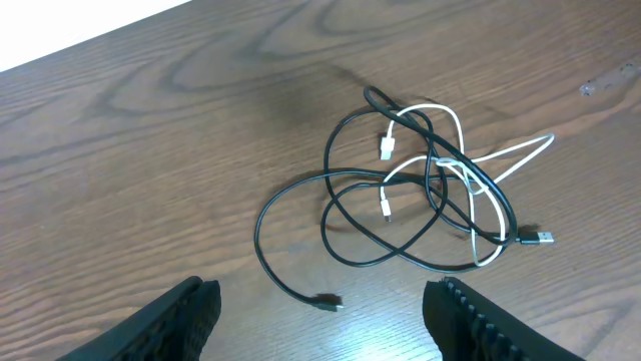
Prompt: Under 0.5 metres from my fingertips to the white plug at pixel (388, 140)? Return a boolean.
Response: true

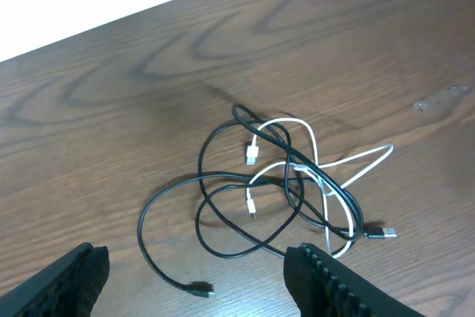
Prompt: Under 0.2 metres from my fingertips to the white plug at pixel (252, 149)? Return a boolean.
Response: false

